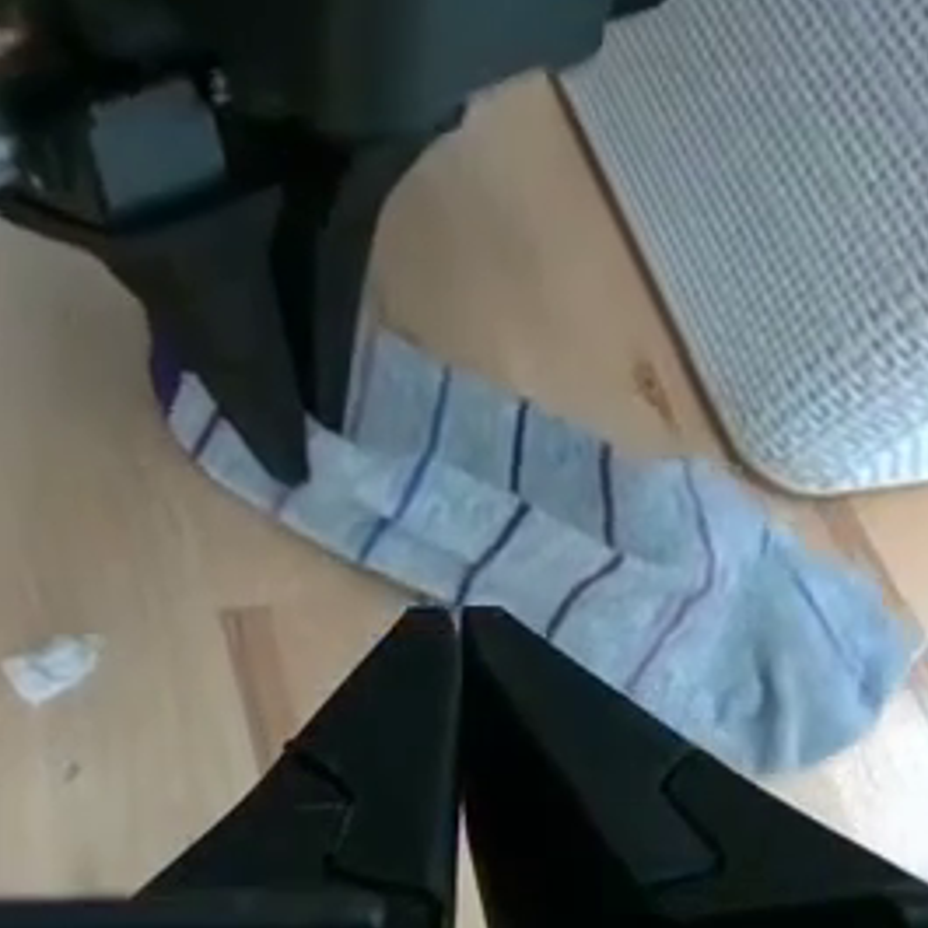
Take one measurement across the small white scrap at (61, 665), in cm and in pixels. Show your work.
Real size ≈ 1.7 cm
Edge pixels: (11, 686), (99, 651)
Size in the image = sqrt((99 - 11)^2 + (686 - 651)^2) = 95 px
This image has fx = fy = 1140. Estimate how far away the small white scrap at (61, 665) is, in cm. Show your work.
Depth = focal length * real size / size in the image = 1140 * 1.7 / 95 = 20.4 cm
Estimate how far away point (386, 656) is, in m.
0.093
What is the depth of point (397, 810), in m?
0.067
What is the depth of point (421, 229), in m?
0.302
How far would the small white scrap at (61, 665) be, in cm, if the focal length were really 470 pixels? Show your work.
Depth = focal length * real size / size in the image = 470 * 1.7 / 95 = 8.4 cm
